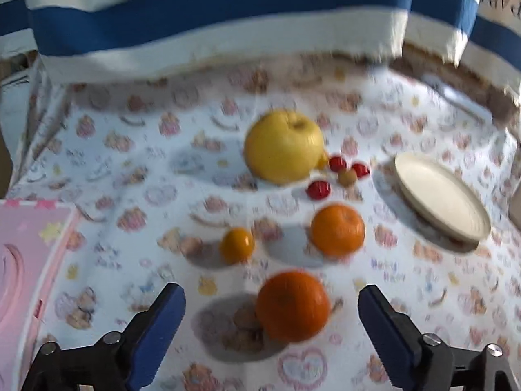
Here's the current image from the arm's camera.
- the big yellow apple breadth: 0.083 metres.
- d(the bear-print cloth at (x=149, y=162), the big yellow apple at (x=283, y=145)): 0.171 metres.
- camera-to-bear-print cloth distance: 0.286 metres.
